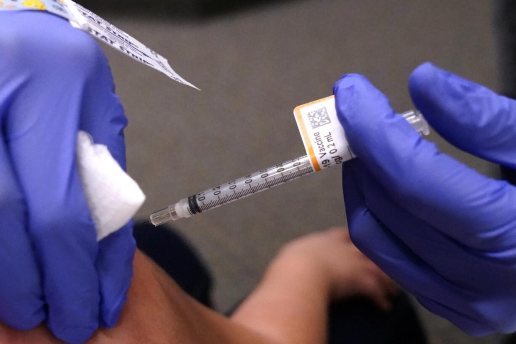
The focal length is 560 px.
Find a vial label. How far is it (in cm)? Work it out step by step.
Position in the image: (322, 134)
Edges: (311, 102), (333, 165)
Size in the image = √((333 - 311)² + (165 - 102)²) = 67 px
Actual size ≈ 2.2 cm
Distance from the camera = focal length × actual size / size in the image = 560 × 2.2 / 67 = 18.4 cm
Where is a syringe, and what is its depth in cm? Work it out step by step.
Position in the image: (253, 182)
Edges: (150, 220), (424, 121)
Size in the image = √((424 - 150)² + (220 - 121)²) = 291 px
Actual size ≈ 11.1 cm
Distance from the camera = focal length × actual size / size in the image = 560 × 11.1 / 291 = 21.4 cm
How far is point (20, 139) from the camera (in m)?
0.15
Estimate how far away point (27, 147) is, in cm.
15.0
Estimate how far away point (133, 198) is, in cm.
14.9
